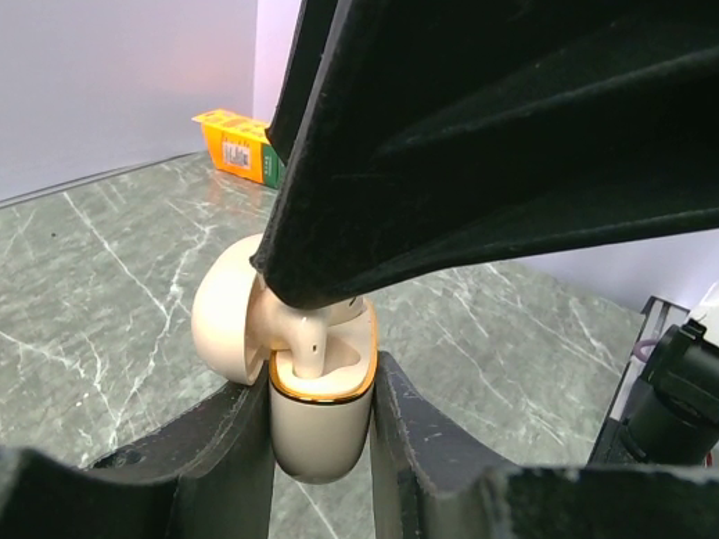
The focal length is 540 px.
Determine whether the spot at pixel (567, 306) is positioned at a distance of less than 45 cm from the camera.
nope
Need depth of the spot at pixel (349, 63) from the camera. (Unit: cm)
The spot at pixel (349, 63) lies at roughly 6.8 cm from the camera.
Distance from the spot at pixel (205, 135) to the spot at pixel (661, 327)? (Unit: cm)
distance from the spot at pixel (661, 327) to the spot at pixel (205, 135) is roughly 68.7 cm
